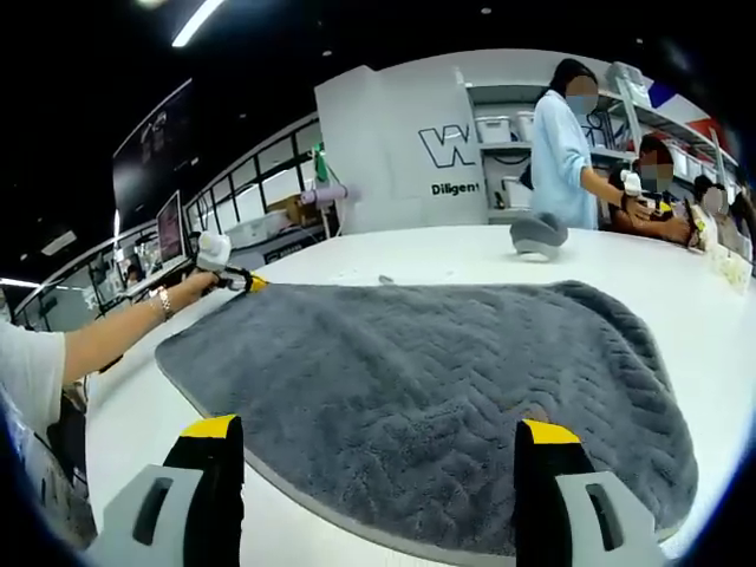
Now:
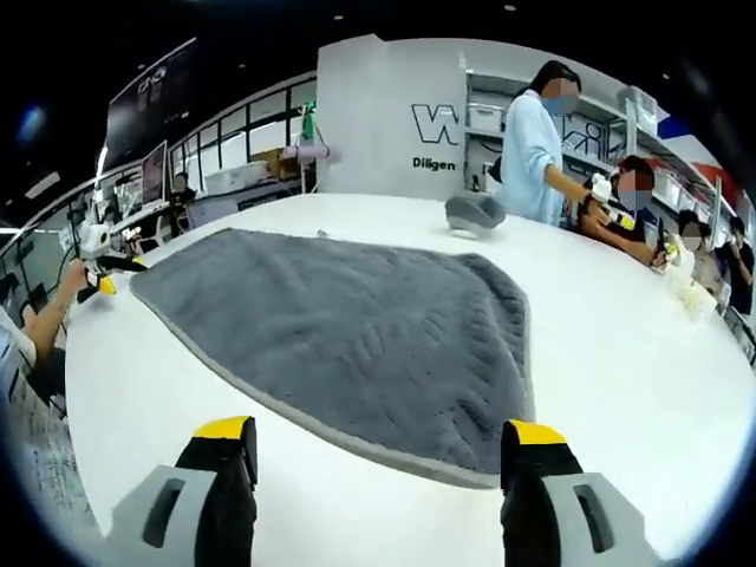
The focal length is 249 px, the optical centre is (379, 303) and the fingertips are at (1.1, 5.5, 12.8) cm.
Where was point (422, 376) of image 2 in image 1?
[610, 452]
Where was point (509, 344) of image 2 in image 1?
[661, 383]
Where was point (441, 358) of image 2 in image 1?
[613, 421]
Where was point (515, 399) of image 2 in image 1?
[686, 441]
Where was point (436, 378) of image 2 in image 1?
[620, 447]
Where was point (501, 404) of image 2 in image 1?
[683, 454]
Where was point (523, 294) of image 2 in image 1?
[641, 320]
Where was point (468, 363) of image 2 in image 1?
[639, 418]
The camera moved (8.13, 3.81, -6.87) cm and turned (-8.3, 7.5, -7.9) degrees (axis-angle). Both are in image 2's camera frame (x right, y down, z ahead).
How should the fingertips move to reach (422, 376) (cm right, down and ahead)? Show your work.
In image 1: (610, 452)
Lens distortion: too large to triangulate
Estimated depth ≈ 17.8 cm
Right of the camera ≈ 3.2 cm
Down from the camera ≈ 5.4 cm
From the fingertips = (right, down, depth) - fingertips = (3.2, 5.4, 17.8) - (1.1, 5.5, 12.8) = (2.1, -0.1, 5.0) cm
Between the fingers? no
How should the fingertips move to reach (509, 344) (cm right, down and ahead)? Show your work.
In image 1: (661, 383)
Lens distortion: too large to triangulate
Estimated depth ≈ 21.3 cm
Right of the camera ≈ 12.4 cm
Down from the camera ≈ 3.9 cm
From the fingertips = (right, down, depth) - fingertips = (12.4, 3.9, 21.3) - (1.1, 5.5, 12.8) = (11.3, -1.6, 8.5) cm
Between the fingers? no
